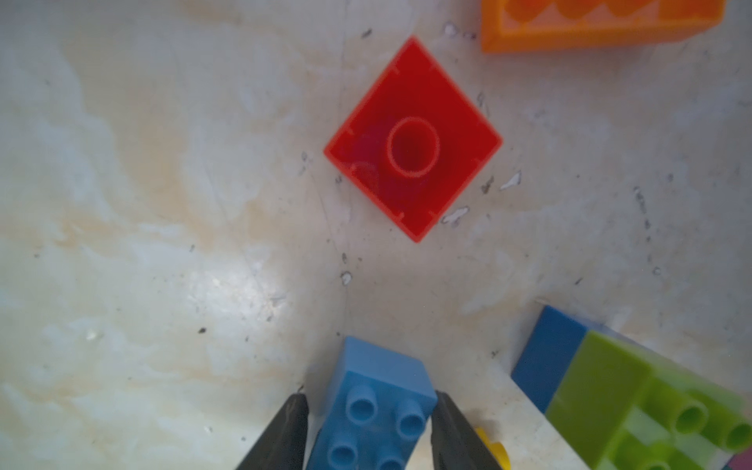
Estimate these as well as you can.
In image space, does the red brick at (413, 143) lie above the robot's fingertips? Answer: Yes
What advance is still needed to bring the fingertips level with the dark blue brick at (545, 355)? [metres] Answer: 0.007 metres
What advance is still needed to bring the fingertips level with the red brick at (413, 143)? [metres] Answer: 0.016 metres
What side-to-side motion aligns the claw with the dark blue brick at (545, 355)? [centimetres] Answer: 6.3 centimetres to the right
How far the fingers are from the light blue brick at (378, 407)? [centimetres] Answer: 1.6 centimetres
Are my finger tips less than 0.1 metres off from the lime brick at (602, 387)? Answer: Yes
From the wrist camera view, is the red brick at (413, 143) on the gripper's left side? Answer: No
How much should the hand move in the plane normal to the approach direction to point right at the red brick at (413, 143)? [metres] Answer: 0.011 metres to the right, 0.079 metres up
